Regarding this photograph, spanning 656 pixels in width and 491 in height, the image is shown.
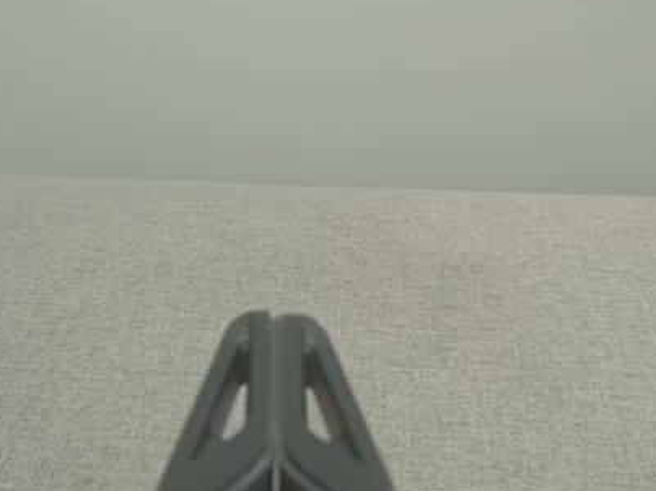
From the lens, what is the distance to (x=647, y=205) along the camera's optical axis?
46.5 cm

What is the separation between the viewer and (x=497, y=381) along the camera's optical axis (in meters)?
0.310

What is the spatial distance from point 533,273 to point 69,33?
1.482ft

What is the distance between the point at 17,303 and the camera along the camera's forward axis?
13.55 inches

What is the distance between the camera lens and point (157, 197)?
0.448 metres

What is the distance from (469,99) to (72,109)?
1.104ft

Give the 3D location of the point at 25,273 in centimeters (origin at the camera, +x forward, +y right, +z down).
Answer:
(36.4, -14.3, 1.4)

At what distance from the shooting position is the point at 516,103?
635 mm

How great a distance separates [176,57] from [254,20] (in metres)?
0.074

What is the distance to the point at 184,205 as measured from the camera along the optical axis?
0.436 meters

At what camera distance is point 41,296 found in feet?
1.146

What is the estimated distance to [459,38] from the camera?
0.613 meters

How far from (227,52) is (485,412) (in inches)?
16.96

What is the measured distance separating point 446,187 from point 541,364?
0.371 m

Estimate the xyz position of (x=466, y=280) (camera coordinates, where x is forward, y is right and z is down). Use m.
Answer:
(0.372, 0.061, 0.016)

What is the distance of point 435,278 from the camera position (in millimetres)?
374

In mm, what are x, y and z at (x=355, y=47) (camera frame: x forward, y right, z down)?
(626, 19, -152)
